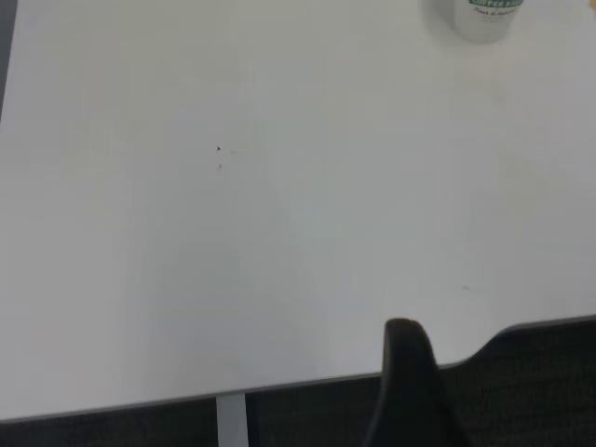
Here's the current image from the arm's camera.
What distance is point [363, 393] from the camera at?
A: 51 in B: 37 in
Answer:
A
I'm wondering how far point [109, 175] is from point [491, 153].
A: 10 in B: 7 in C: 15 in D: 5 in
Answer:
C
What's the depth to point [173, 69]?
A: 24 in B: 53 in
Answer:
A
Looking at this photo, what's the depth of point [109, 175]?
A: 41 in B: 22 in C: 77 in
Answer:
B
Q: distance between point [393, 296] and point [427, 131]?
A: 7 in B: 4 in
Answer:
A
